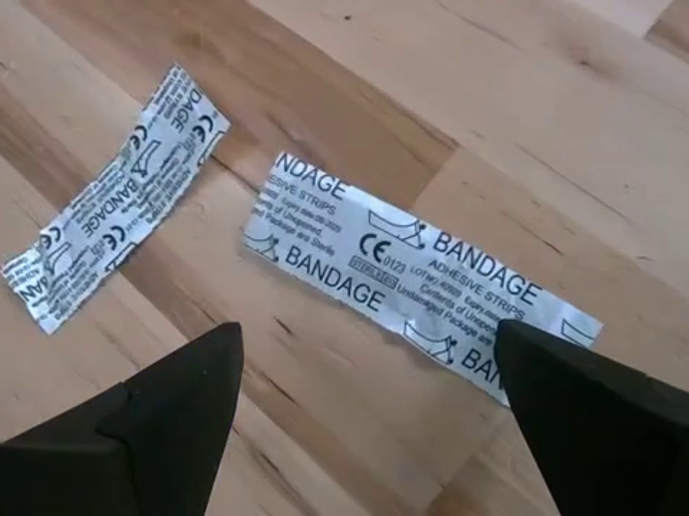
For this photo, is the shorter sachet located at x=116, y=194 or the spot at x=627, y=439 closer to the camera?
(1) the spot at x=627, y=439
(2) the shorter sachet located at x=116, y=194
1
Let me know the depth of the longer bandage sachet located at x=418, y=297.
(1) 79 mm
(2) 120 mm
2
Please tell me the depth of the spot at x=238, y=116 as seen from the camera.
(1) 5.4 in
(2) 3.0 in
1
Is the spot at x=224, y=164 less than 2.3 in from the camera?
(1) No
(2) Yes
1
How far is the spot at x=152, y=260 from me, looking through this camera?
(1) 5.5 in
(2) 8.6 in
1
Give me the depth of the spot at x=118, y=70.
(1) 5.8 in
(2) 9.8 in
1
